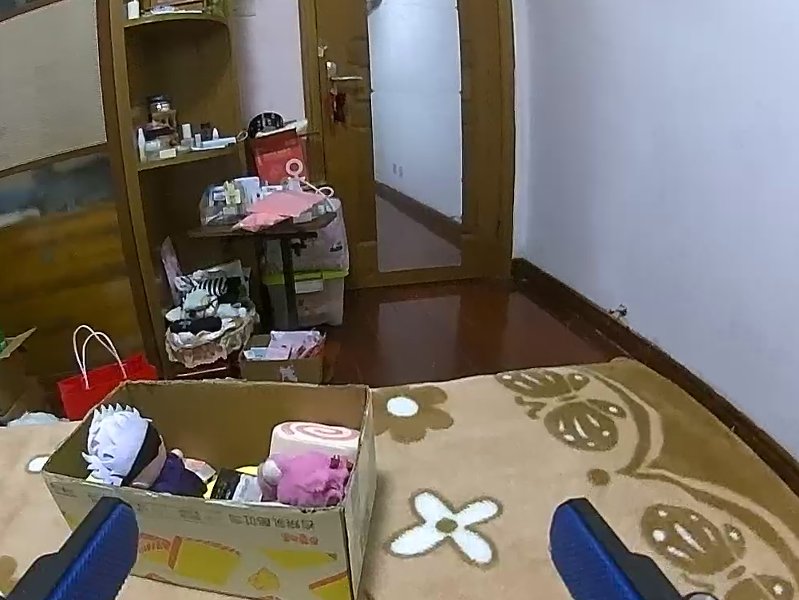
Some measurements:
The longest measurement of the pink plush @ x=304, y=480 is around 5.8 centimeters.
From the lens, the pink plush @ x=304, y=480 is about 29.5 centimeters away.
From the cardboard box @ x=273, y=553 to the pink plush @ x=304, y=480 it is 6.1 centimeters.
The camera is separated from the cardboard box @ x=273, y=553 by 30.8 centimeters.
